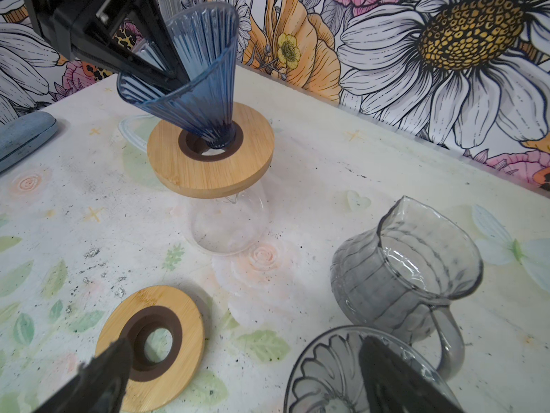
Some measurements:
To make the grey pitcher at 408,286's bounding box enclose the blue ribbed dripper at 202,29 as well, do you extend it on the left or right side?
left

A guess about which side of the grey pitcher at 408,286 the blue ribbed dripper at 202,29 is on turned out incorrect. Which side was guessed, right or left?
right

